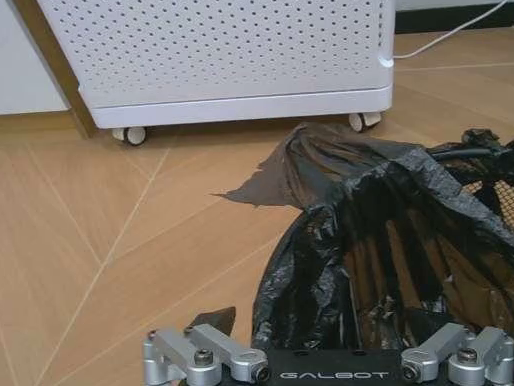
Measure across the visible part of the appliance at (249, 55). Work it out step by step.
Actual span ≈ 55.3 cm
Edge pixels: (65, 55), (392, 55)
Span in pixels = 392 - 65 = 327 px
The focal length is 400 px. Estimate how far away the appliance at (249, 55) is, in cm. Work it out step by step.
Distance = focal length · actual span / span in pixels = 400 · 55.3 / 327 = 67.6 cm
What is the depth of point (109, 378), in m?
0.440
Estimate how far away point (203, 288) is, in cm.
51.5
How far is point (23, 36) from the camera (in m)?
0.688
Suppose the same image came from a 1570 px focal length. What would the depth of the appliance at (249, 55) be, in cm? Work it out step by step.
Distance = focal length · actual span / span in pixels = 1570 · 55.3 / 327 = 265.5 cm
